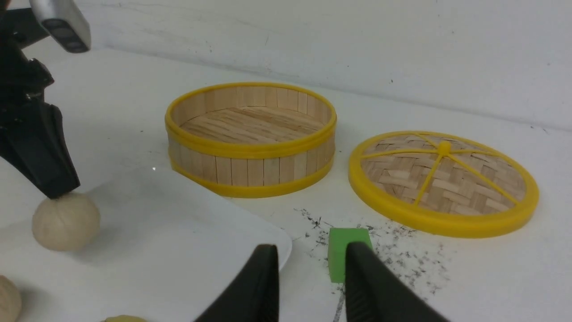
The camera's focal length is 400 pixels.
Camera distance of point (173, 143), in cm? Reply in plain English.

Depth: 48.5 centimeters.

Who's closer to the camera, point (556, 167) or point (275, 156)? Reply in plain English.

It looks like point (275, 156) is nearer.

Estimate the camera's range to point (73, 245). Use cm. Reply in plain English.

Looks like 35.2 centimeters.

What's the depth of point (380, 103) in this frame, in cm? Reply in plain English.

Roughly 73.7 centimeters.

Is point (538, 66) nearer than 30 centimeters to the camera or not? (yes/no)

No

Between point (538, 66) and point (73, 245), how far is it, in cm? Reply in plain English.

66.9 centimeters or so.

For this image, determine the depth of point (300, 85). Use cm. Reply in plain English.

About 81.9 centimeters from the camera.

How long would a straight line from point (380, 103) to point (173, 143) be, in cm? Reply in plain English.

Around 40.3 centimeters.

